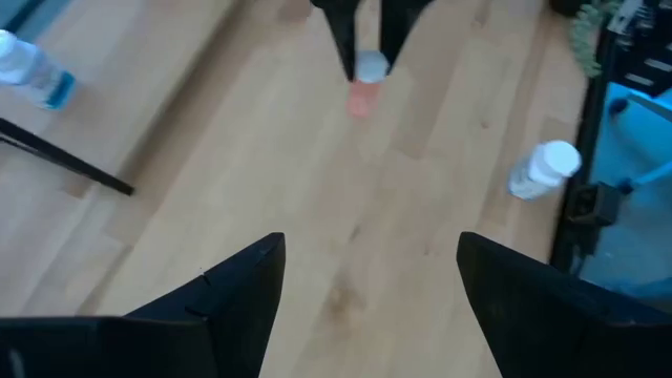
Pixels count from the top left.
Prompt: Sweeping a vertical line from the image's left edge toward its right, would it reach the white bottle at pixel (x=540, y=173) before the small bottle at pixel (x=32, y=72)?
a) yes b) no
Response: b

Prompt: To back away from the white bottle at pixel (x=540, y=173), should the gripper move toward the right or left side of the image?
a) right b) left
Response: b

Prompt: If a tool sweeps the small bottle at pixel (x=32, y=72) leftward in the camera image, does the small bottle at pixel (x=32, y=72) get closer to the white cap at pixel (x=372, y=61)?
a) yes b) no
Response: b

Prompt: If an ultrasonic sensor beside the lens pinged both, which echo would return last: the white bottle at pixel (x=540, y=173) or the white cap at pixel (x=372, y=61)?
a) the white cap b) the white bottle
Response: b

